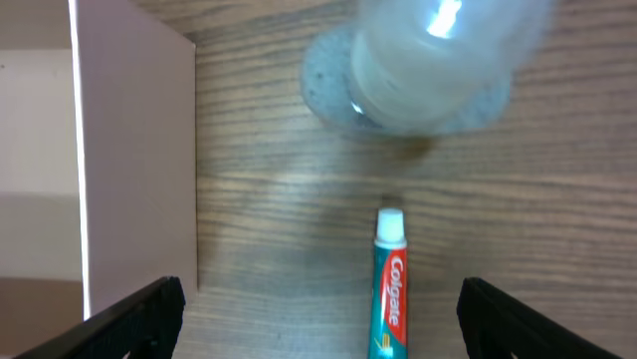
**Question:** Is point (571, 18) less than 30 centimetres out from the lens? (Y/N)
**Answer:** Y.

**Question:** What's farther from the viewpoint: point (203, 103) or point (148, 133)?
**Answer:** Point (203, 103).

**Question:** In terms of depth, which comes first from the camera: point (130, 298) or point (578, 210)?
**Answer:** Point (130, 298).

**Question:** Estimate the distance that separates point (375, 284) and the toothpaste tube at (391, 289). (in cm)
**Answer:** About 1.1 centimetres.

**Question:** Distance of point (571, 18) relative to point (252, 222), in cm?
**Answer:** About 25.1 centimetres.

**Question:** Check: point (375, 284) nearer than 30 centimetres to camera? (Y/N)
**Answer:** Y.

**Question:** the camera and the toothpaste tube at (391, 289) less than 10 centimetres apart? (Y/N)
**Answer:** N.

